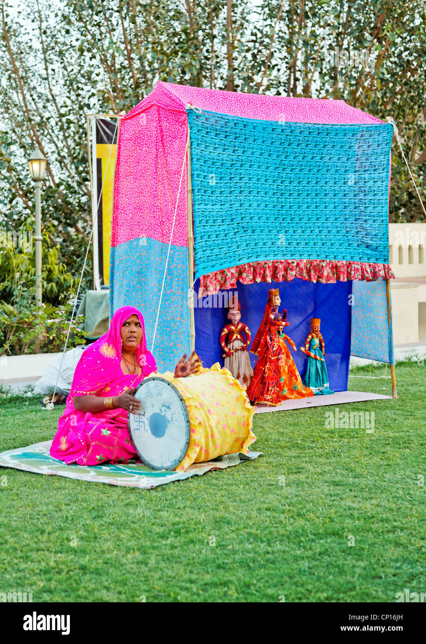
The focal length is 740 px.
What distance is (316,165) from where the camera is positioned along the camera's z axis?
7289mm

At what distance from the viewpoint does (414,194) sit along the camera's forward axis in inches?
619

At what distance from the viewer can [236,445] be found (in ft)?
17.4

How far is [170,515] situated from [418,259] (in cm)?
1371

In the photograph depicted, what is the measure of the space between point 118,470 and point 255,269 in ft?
8.10

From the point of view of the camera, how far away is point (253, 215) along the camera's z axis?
267 inches

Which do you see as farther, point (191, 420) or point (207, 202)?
point (207, 202)

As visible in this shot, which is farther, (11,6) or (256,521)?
(11,6)

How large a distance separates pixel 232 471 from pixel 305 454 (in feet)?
2.33

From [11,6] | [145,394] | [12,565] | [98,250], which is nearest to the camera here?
[12,565]

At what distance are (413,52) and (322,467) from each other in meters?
11.6

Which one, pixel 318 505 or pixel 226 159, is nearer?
pixel 318 505

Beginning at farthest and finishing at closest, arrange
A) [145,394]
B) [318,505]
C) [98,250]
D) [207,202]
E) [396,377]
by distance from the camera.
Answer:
1. [396,377]
2. [98,250]
3. [207,202]
4. [145,394]
5. [318,505]

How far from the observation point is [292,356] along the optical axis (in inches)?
334

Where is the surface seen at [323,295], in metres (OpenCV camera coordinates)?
(1.29, -0.30, 8.62)

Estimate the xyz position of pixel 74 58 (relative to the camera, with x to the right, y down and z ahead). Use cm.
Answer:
(-255, -485, 1360)

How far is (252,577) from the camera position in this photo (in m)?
3.12

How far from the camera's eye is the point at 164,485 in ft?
15.2

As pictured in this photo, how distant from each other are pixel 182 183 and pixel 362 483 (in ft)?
9.89

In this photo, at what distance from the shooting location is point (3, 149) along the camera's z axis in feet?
43.1

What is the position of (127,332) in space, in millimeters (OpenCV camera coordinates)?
(-635, 77, 5473)

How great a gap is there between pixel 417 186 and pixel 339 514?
12.3m
